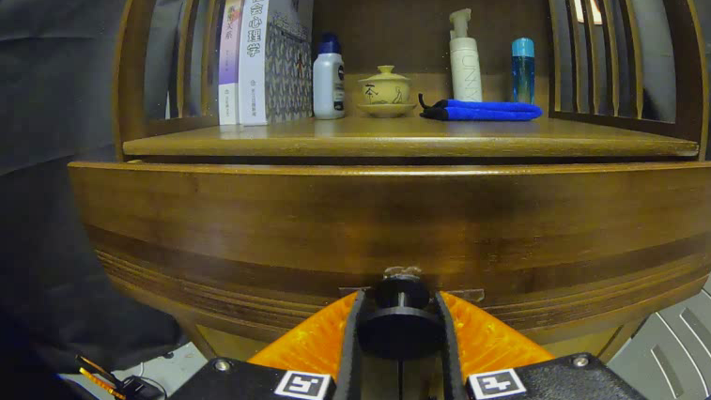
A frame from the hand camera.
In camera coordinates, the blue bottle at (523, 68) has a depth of 35.4 cm.
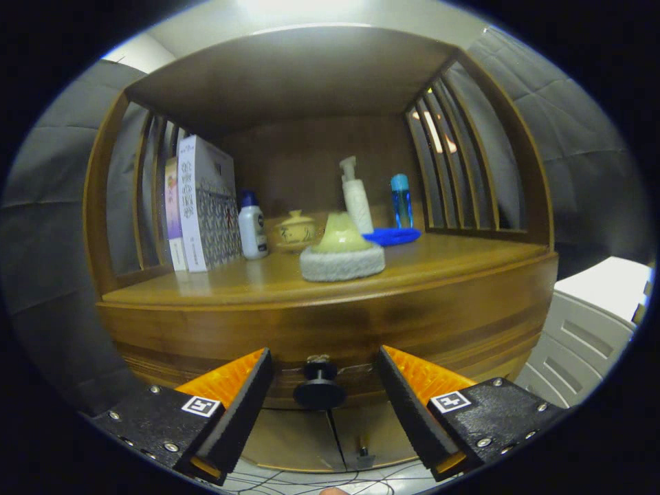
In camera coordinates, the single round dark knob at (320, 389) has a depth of 11.1 cm.
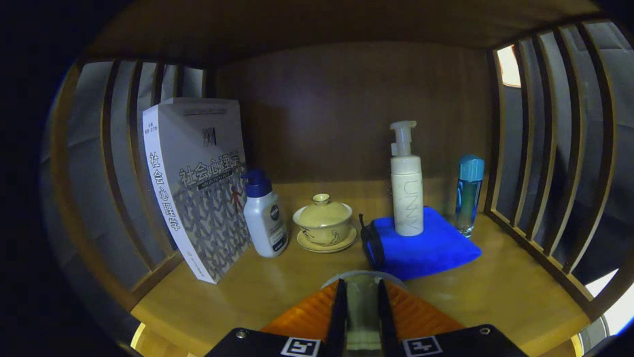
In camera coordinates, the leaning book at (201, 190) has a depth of 24.4 cm.
